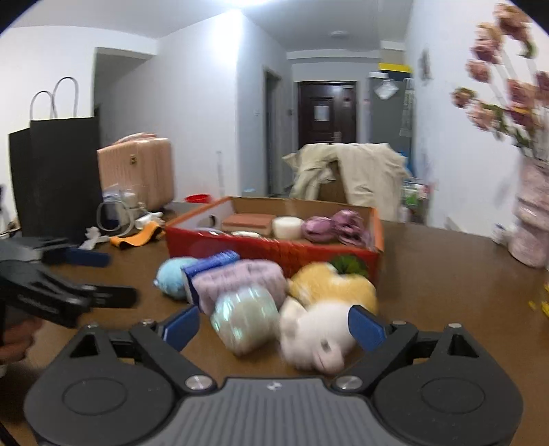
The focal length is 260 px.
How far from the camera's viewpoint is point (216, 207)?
0.528m

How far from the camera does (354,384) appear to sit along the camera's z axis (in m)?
0.056

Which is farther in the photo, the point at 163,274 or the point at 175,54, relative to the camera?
the point at 175,54

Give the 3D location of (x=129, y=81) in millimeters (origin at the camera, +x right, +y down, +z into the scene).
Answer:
(-2301, -2592, 2850)

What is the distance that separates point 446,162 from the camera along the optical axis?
1.325m

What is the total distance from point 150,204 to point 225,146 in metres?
2.398

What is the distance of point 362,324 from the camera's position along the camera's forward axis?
4.61 inches

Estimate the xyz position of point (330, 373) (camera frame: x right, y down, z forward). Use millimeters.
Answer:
(48, 112, 203)

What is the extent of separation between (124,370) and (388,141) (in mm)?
3148

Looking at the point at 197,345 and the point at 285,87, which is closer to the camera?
the point at 197,345

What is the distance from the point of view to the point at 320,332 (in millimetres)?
210

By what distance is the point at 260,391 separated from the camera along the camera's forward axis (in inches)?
2.04

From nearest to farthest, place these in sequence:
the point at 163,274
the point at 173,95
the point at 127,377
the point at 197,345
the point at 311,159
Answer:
1. the point at 127,377
2. the point at 197,345
3. the point at 163,274
4. the point at 311,159
5. the point at 173,95

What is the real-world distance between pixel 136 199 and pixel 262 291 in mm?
588

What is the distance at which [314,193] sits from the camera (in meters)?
1.165

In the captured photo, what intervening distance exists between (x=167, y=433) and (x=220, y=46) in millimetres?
3396

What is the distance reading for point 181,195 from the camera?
10.808ft

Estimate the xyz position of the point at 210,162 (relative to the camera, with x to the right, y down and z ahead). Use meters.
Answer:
(-0.817, -1.047, 2.963)

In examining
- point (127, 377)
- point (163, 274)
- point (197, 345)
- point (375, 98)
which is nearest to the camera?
point (127, 377)

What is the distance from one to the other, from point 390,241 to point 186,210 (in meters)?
0.586

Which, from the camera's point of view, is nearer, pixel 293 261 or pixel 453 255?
pixel 293 261

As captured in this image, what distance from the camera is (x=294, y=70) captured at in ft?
13.201

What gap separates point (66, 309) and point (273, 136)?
4.118 metres
